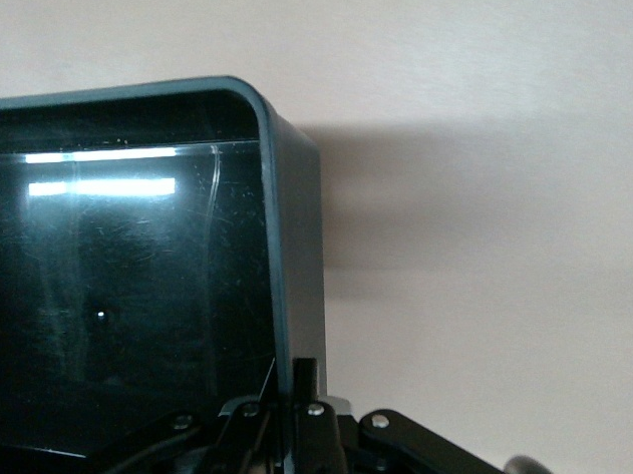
How far off is pixel (98, 364) from whoever took this picture?
Answer:
approximately 24.4 centimeters
I want the one farther from the camera, pixel (26, 375) or pixel (486, 390).
Answer:
pixel (486, 390)
From where this photo was taken, how far away is pixel (192, 113)?
Answer:
approximately 13.4 centimeters
